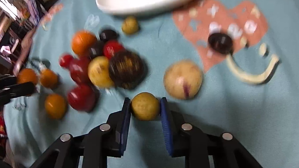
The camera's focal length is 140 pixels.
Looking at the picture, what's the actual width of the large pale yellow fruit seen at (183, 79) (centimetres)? Approx. 4.0 centimetres
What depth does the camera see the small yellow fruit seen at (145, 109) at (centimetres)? Approx. 11.0 centimetres
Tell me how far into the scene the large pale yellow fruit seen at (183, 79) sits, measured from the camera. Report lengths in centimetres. Approx. 12.8 centimetres
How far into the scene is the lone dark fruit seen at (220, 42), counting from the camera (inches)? Approx. 5.4 inches
